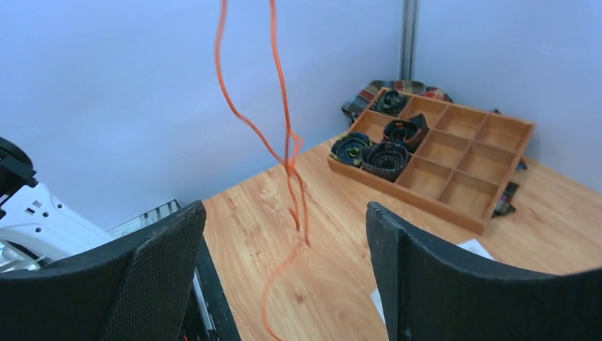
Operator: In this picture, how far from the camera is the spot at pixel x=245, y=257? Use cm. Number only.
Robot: 61
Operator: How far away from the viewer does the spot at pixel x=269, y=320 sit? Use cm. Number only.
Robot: 51
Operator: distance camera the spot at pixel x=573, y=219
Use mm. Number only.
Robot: 547
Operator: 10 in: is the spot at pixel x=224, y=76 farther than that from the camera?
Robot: yes
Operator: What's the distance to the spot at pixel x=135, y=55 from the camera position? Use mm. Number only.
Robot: 557
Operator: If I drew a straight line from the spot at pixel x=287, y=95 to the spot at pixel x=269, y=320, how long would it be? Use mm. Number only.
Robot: 502
